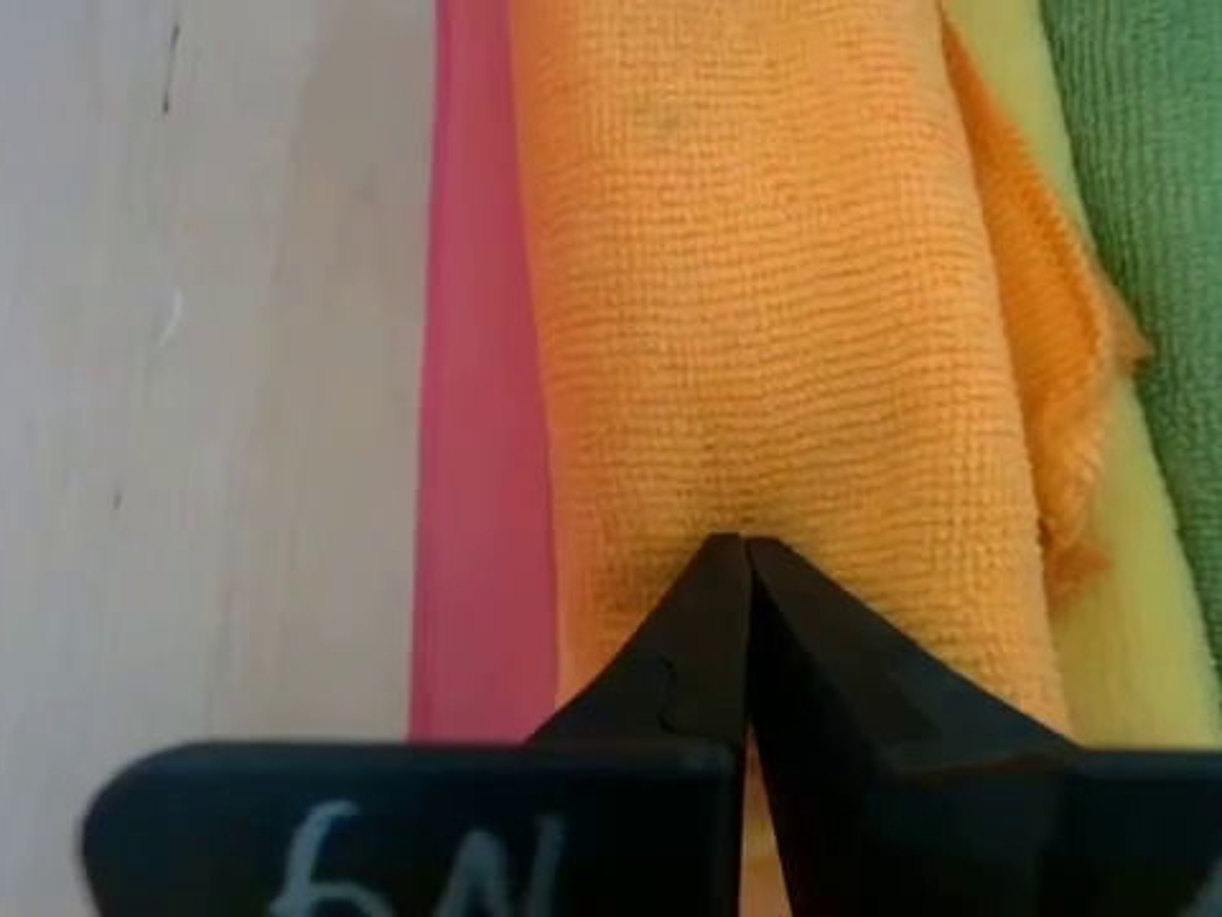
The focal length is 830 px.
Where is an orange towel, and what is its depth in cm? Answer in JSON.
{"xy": [790, 207], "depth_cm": 11.6}
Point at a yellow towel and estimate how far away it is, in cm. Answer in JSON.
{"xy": [1129, 627], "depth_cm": 12.8}
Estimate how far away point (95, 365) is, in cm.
14.6
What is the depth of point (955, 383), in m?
0.109
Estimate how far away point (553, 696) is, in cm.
13.6
